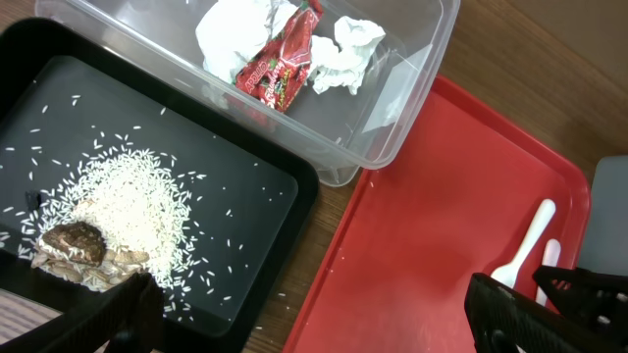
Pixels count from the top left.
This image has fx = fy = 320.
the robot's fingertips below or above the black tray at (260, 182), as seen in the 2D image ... below
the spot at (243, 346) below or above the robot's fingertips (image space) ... below
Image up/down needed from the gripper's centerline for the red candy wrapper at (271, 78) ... up
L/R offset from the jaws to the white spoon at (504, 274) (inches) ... right: 8.6
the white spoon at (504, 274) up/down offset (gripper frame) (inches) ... down: 7.3
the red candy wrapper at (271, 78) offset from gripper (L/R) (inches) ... left: 1.6
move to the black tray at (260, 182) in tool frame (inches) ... left: 2.1, down: 2.7, forward: 8.0
